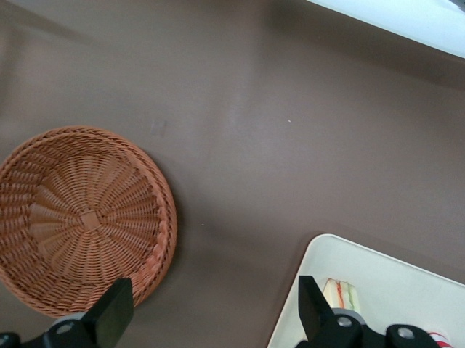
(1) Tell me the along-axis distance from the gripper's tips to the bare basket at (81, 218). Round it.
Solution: Something like 29 cm.
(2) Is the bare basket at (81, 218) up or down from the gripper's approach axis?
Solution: You'd move down.
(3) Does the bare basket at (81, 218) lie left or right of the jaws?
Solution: Left, I think.
